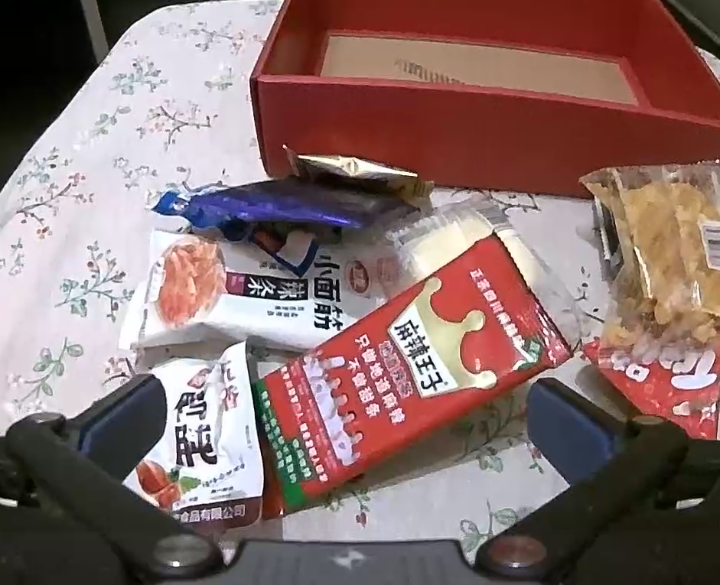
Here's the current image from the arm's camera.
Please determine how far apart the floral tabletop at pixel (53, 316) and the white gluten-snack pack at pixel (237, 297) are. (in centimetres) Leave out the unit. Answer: 10.5
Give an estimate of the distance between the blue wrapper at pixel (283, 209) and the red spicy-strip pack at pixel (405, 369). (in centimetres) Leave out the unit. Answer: 8.6
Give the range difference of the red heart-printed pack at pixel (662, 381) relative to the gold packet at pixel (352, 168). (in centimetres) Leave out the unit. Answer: -4.3
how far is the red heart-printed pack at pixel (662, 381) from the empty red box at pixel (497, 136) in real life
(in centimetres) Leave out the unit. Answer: 15.1
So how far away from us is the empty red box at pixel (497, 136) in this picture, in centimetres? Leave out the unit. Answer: 28.9
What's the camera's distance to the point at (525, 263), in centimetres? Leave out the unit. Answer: 24.7
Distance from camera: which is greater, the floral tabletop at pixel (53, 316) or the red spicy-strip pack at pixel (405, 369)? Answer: floral tabletop
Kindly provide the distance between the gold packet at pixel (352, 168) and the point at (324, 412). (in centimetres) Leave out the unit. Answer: 12.2
